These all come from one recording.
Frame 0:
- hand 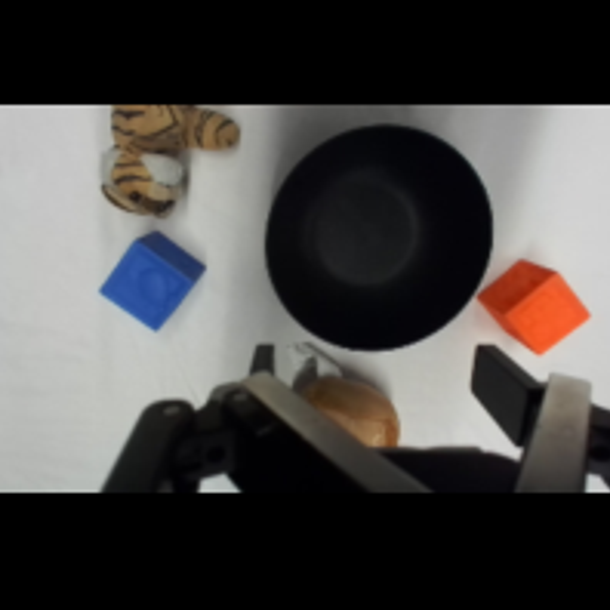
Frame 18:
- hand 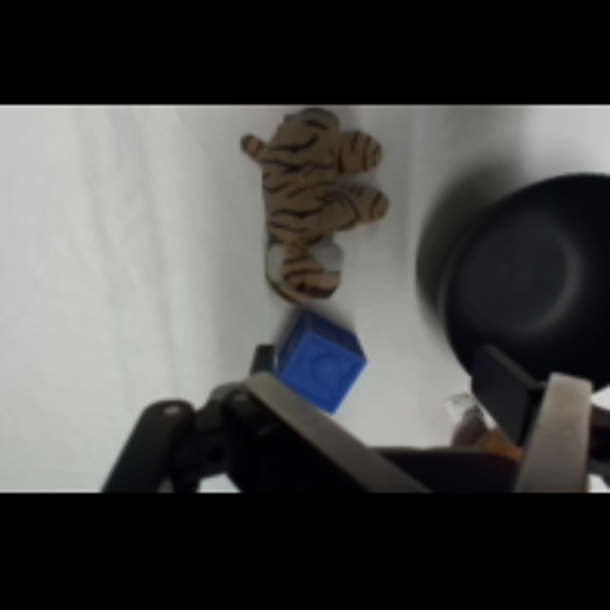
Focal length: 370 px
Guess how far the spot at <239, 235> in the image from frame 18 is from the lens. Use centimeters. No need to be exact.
31 centimetres

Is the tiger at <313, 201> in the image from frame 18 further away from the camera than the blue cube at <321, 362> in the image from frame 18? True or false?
false

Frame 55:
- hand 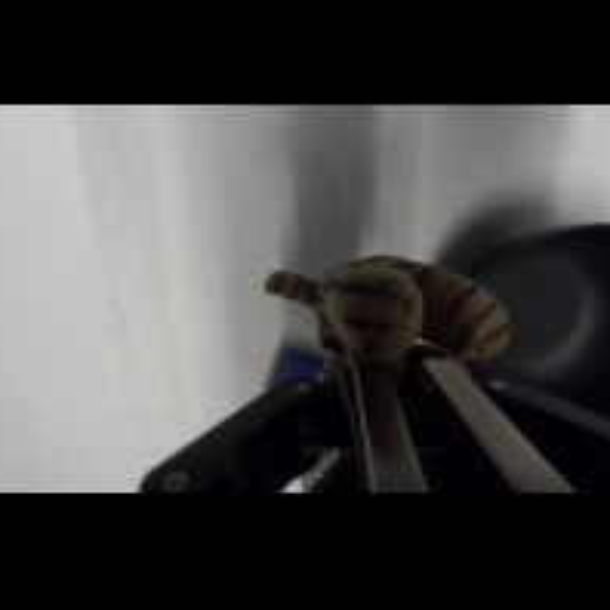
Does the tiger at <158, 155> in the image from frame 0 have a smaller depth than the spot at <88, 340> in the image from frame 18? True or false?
true

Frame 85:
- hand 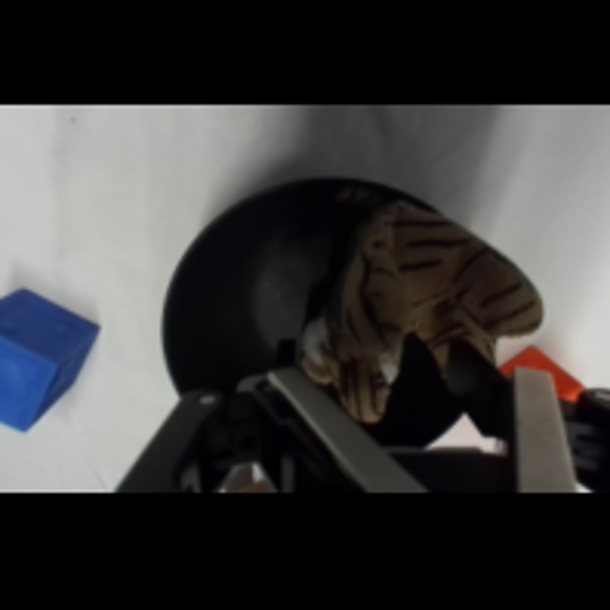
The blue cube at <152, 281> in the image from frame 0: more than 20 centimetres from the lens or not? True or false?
true

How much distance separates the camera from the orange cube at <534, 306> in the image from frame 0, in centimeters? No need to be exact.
32 centimetres

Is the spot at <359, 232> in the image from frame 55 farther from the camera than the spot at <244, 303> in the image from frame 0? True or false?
false

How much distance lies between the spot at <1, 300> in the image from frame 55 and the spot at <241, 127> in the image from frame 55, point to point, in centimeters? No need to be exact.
24 centimetres

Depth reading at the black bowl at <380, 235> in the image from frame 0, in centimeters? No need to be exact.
34 centimetres

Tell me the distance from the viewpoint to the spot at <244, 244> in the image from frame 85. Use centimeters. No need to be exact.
22 centimetres

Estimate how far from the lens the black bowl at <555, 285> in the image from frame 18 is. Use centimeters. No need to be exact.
33 centimetres

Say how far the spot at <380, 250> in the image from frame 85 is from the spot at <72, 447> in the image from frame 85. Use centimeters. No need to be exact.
29 centimetres

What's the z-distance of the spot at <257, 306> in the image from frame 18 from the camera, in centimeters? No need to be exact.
33 centimetres

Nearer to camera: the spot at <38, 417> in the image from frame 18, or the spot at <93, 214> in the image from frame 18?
the spot at <93, 214> in the image from frame 18

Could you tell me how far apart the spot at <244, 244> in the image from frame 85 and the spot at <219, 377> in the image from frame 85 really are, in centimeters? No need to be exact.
8 centimetres

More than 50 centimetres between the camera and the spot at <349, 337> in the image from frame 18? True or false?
false

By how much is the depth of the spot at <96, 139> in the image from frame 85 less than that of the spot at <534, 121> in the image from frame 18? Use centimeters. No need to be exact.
8 centimetres

